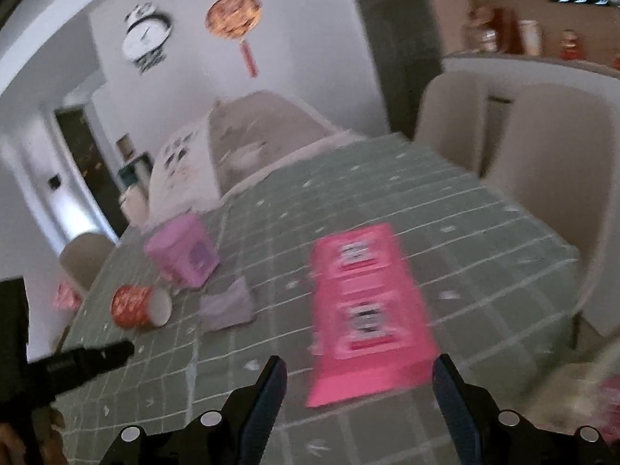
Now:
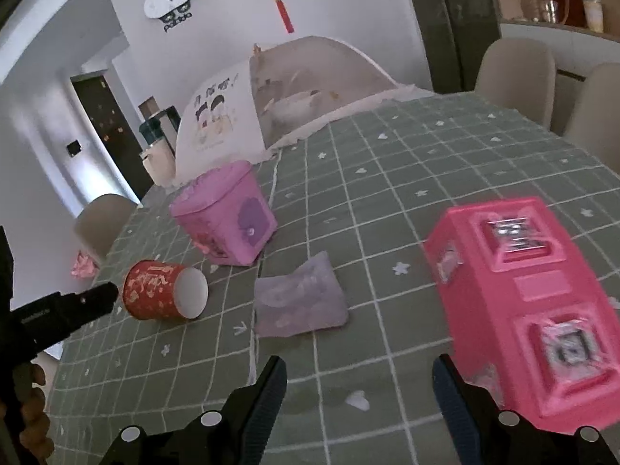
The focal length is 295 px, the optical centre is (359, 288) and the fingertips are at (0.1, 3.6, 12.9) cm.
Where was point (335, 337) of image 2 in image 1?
[245, 330]
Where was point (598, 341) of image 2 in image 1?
[390, 315]
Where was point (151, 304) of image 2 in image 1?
[132, 316]
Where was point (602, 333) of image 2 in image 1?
[397, 311]
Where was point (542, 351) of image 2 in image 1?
[343, 323]
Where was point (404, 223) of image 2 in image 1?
[302, 253]
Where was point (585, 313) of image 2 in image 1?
[388, 298]
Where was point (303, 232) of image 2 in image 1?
[237, 264]
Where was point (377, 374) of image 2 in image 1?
[265, 349]
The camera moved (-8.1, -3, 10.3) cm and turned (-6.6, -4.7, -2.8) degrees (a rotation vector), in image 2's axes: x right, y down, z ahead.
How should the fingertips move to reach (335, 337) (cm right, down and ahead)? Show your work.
Match in image 1: (245, 330)
Lens distortion: too large to triangulate
Depth by eye ≈ 20.5 cm
Right of the camera = (x − centre x) × depth ÷ focal length = (335 − 359) × 20.5 ÷ 295 = -1.7 cm
Down from the camera = (y − centre y) × depth ÷ focal length = (337 − 288) × 20.5 ÷ 295 = 3.4 cm
From the fingertips = (right, down, depth) − fingertips = (-1.7, 3.4, 20.5) − (0.1, 3.6, 12.9) = (-1.8, -0.2, 7.6) cm
If I closed now, would that point be between the fingertips? no
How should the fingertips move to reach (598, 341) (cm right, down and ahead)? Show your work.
Match in image 1: (390, 315)
Lens distortion: too large to triangulate
Depth by eye ≈ 11.2 cm
Right of the camera ≈ 12.3 cm
Down from the camera ≈ 2.7 cm
From the fingertips = (right, down, depth) − fingertips = (12.3, 2.7, 11.2) − (0.1, 3.6, 12.9) = (12.2, -0.9, -1.7) cm
If I closed now, would that point be between the fingertips? no
